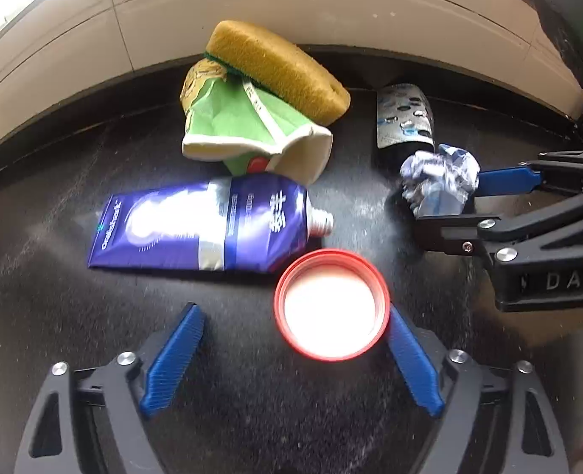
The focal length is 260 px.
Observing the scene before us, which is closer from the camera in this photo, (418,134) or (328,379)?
(328,379)

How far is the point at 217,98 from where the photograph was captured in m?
0.131

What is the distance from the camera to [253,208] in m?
0.124

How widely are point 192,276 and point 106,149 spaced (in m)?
0.156

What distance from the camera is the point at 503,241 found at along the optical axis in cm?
7.1

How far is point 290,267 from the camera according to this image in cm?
11.5

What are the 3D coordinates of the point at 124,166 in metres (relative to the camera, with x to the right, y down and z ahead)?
(-0.129, -0.055, 0.167)

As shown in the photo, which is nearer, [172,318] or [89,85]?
[172,318]

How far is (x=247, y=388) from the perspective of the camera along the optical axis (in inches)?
4.09

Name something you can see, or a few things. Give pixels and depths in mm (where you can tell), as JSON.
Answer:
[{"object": "silver blister pack", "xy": [405, 114], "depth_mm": 170}, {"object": "red lid", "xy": [332, 304], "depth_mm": 116}, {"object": "crumpled blue-white wrapper", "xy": [438, 183], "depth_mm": 121}, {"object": "green carton", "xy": [245, 125], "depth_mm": 122}, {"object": "black counter", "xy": [55, 299]}, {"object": "yellow sponge", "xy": [278, 70], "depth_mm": 133}]

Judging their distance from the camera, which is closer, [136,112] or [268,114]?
[268,114]

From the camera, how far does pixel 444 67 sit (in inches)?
7.57

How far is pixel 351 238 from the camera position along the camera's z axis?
14.1cm

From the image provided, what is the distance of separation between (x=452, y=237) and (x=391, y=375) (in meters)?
0.071

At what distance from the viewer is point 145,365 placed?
0.068 m

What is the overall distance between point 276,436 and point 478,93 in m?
0.362

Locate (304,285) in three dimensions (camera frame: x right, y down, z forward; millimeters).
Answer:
(6, 23, 120)

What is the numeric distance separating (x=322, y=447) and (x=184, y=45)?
29.8 centimetres
